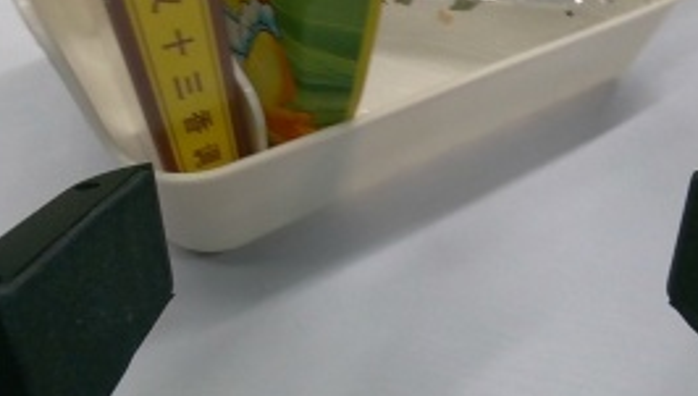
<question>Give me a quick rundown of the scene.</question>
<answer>A shallow container sits on a pale, plain surface, with a few packaged items standing in its near-left corner. One has a yellow label with Chinese characters, and next to it is a colourful, mostly green package. The dark gripper jaws show at the left and right edges of the view.</answer>
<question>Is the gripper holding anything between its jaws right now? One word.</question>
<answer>No</answer>
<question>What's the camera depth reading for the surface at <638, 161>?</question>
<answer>Roughly 22.5 centimetres.</answer>
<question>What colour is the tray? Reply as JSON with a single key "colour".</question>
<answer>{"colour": "cream"}</answer>
